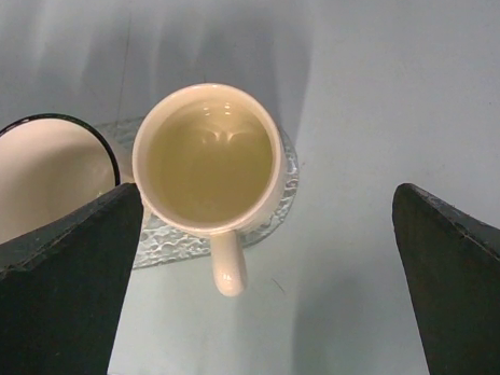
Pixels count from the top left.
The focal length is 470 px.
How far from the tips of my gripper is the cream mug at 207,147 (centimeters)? 20.9
